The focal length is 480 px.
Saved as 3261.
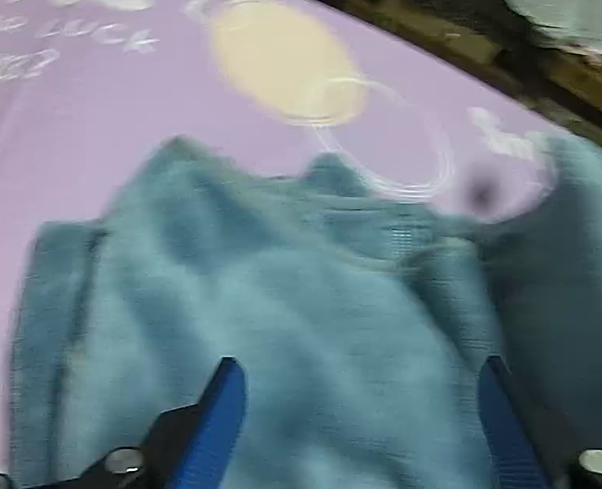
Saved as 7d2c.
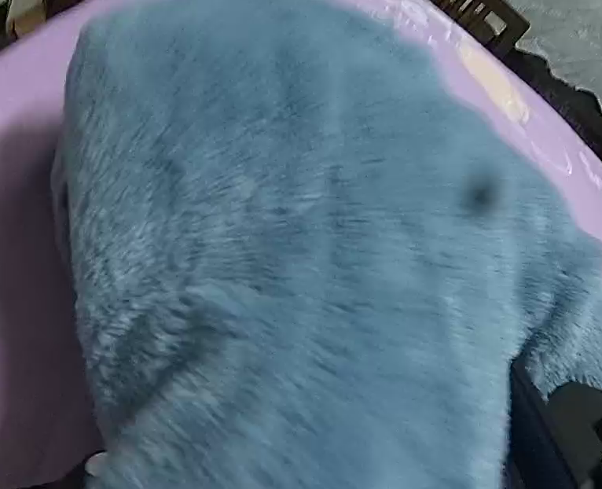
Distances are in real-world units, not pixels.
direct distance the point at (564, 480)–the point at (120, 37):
5.8 inches
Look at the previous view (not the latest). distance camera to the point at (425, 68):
21.0 inches
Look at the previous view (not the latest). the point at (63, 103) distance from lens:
10.4 inches
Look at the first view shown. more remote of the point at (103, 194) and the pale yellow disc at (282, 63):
the pale yellow disc at (282, 63)
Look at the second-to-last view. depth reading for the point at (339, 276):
8.6 inches
